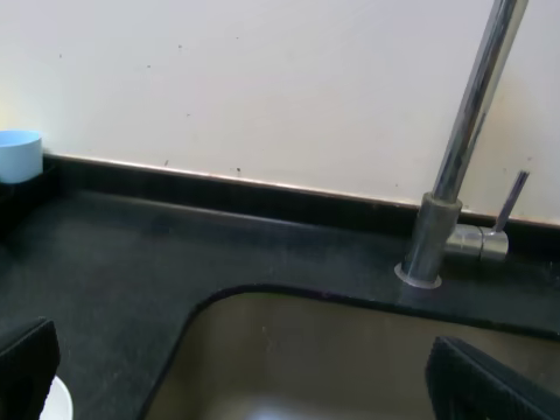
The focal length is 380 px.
Relative to the point at 172,245, the point at 524,222 is further back by 0.08m.
The point at 540,352 is at a depth of 0.38m.
The range from the camera to the point at 347,243 is 0.49m.
